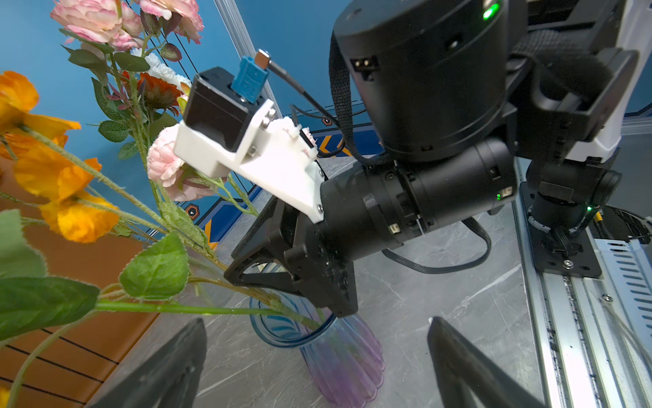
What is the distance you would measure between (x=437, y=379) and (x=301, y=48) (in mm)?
813

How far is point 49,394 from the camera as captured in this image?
0.438 meters

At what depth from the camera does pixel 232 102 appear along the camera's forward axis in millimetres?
115

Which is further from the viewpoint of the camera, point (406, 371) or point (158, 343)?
point (158, 343)

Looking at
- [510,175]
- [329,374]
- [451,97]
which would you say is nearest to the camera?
[451,97]

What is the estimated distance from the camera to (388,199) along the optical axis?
0.132 meters

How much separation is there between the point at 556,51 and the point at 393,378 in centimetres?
37.0

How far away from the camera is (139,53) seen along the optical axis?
11.43 inches

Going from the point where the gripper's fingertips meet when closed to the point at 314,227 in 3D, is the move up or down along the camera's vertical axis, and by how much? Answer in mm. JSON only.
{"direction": "up", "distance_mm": 35}

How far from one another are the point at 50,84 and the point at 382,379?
735 millimetres

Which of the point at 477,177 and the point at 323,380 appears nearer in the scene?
the point at 477,177

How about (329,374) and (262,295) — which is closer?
(262,295)

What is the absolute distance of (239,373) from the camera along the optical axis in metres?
0.399

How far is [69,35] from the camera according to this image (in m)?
0.223

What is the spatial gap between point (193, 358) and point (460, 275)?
428 mm

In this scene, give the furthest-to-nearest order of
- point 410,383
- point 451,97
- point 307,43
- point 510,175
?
point 307,43 → point 410,383 → point 510,175 → point 451,97

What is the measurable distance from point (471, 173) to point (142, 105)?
0.385 meters

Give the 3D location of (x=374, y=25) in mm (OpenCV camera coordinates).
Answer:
(20, -57, 80)

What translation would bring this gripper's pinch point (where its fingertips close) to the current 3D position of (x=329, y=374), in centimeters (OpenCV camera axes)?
(1.5, 13.3, 16.4)

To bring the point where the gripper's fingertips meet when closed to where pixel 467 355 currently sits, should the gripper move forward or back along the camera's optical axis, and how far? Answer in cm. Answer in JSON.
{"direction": "back", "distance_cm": 2.1}

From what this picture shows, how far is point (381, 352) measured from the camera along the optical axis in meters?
0.324

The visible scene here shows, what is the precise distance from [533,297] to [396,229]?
0.357 meters

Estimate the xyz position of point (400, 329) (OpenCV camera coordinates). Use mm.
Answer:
(132, 193, 364)

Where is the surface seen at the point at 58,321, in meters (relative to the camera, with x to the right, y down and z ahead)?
(-0.137, 0.060, 0.120)

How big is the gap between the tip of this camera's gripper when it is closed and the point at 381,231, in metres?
0.067

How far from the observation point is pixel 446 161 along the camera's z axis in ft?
0.394

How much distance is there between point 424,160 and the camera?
0.368 ft
